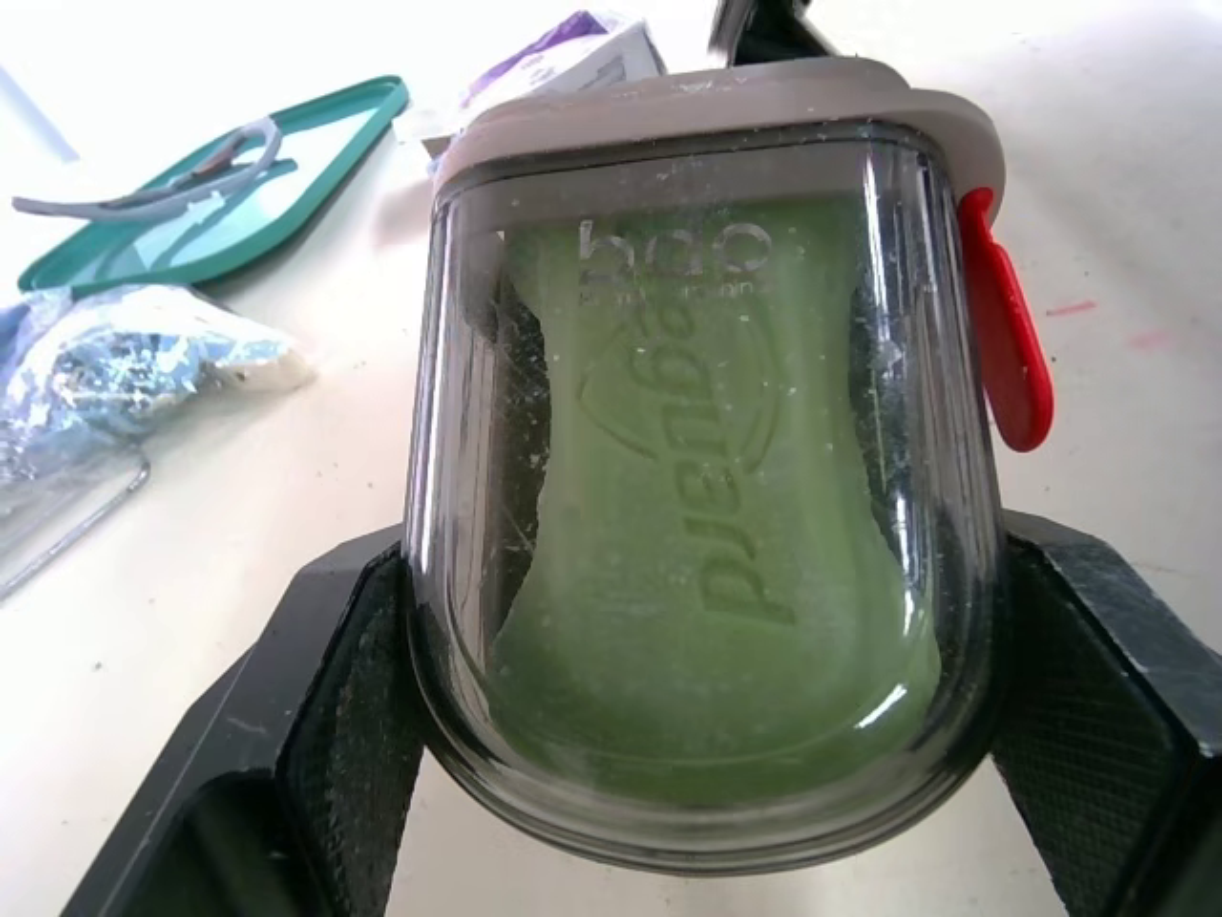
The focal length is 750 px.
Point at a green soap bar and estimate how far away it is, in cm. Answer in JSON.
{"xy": [715, 640], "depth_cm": 7.3}
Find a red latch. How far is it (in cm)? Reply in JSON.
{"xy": [1012, 358], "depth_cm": 8.0}
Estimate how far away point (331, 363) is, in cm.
29.0
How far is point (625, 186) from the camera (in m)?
0.087
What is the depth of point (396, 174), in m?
0.404
